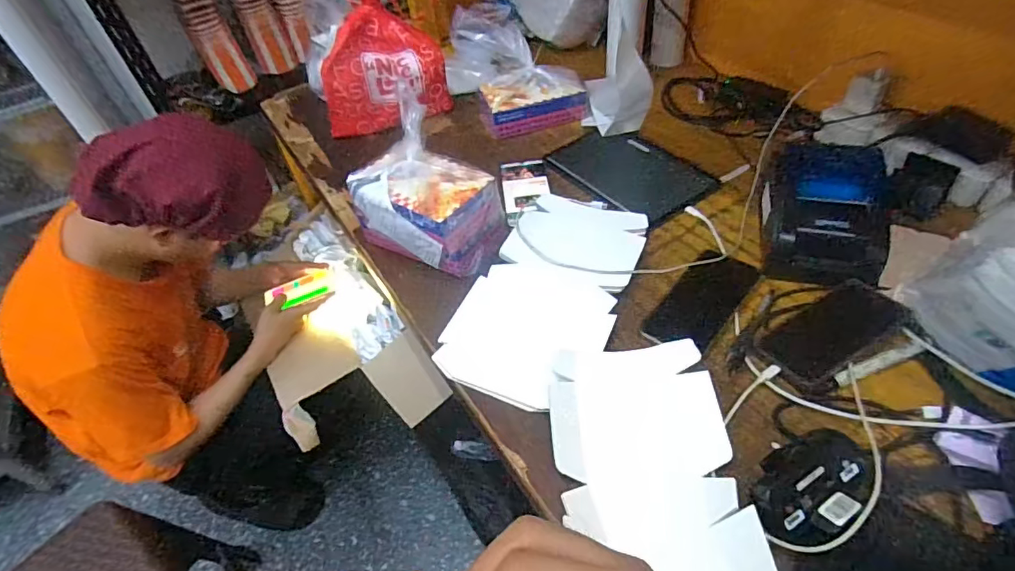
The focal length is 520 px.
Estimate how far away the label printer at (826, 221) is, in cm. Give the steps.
Opposite edges: (825, 143), (825, 284)
Actual size ≈ 17.5 cm
Size in the image = 284 − 143 = 141 px
Depth = focal length × actual size ÷ size in the image = 520 × 17.5 ÷ 141 = 64.5 cm
